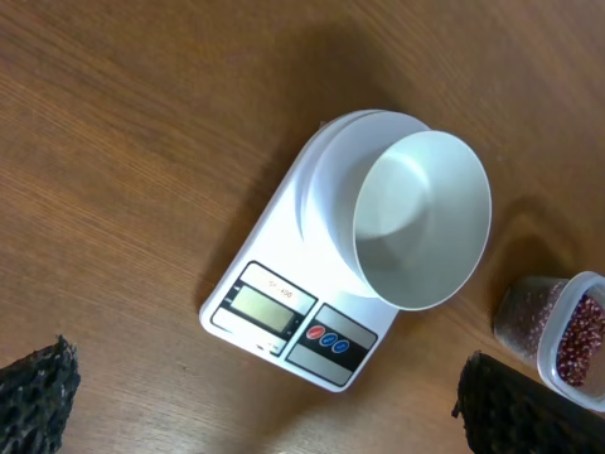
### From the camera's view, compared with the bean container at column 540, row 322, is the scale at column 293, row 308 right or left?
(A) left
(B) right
A

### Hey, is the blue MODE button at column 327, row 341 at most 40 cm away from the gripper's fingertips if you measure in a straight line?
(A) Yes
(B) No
A

